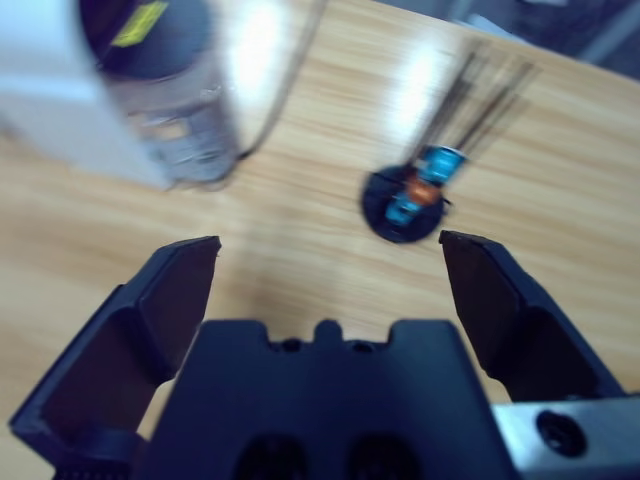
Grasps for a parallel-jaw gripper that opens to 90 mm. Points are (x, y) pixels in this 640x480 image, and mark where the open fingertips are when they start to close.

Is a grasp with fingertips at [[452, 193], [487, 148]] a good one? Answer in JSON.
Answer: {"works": false, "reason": "slips"}

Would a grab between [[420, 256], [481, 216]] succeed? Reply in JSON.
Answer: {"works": false, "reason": "misses"}

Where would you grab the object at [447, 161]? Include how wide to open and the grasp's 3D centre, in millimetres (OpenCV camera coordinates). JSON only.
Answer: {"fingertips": [[394, 151], [475, 191]], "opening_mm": 80, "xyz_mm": [96, -74, 269]}

